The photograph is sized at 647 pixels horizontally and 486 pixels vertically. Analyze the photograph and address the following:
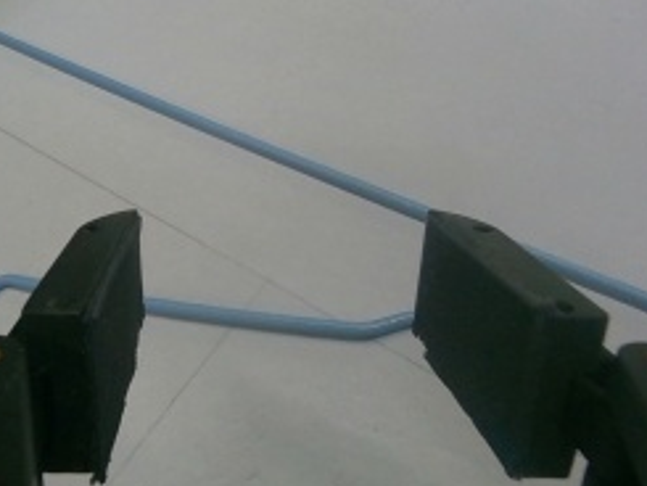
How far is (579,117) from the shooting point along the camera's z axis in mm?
223

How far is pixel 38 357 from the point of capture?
0.068 metres

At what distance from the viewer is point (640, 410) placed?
0.068 metres

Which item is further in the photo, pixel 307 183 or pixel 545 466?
pixel 307 183

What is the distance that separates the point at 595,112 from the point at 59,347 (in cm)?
21.1

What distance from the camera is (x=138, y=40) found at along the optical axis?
262 millimetres

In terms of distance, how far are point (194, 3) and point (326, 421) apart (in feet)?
0.694

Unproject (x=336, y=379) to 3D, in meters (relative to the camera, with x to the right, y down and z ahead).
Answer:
(0.003, 0.039, 0.171)

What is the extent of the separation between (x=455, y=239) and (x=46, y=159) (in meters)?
0.189

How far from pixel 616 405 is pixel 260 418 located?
0.110m

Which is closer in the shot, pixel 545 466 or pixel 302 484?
pixel 545 466

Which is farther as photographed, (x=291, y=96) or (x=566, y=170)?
(x=291, y=96)

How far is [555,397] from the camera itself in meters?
0.079

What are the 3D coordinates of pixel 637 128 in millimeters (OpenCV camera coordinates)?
(108, -40, 219)

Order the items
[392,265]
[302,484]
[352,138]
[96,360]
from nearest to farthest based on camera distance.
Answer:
[96,360]
[302,484]
[392,265]
[352,138]

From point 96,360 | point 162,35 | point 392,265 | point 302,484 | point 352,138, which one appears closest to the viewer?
point 96,360

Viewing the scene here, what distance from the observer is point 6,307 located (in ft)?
0.608

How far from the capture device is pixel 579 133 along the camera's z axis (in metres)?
0.219

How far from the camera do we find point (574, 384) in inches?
3.08

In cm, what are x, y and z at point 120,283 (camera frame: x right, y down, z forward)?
(-3.1, 0.6, 8.3)

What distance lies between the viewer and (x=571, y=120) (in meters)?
0.222

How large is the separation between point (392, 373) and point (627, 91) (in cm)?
14.2

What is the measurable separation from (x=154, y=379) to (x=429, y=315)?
0.102 m
